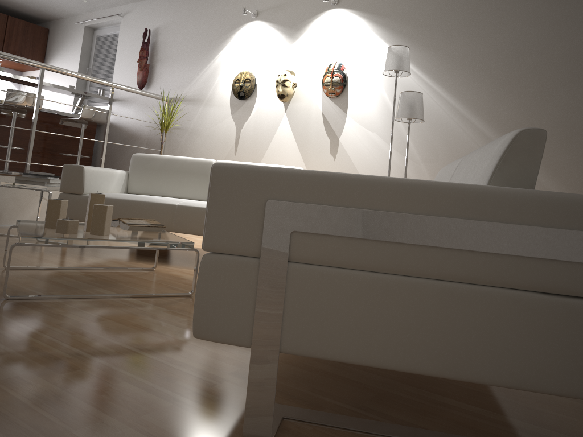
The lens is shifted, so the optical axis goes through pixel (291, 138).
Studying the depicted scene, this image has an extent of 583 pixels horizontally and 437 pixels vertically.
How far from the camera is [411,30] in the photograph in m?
4.22

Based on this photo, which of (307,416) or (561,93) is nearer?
(307,416)

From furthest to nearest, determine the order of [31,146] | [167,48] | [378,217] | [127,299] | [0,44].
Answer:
[0,44] → [167,48] → [31,146] → [127,299] → [378,217]

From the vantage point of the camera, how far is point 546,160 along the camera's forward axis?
3497 mm

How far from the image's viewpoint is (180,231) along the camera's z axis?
3.32 m

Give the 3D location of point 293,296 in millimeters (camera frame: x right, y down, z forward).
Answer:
(4, 337, 1062)

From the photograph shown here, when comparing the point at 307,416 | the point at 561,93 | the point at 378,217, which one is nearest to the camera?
the point at 378,217

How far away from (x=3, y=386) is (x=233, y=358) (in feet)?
2.04

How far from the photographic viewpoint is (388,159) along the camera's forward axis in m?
4.18

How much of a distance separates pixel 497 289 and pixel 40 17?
811 centimetres

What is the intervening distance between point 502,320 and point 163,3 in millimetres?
5927

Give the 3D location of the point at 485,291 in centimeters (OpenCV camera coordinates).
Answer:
(39, 31, 100)

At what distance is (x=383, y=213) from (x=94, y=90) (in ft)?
22.0

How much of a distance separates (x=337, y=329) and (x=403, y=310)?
14cm

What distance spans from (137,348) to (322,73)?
3462 millimetres

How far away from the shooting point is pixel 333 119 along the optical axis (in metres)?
4.54

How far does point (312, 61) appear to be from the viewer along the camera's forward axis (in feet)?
15.6

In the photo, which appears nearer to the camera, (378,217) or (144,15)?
(378,217)

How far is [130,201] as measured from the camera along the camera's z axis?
3413 millimetres

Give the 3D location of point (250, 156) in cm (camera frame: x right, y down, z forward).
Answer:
(-41, 18, 503)

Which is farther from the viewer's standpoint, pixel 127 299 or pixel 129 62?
pixel 129 62

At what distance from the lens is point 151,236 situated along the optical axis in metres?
2.43

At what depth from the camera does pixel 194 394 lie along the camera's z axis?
4.11 ft
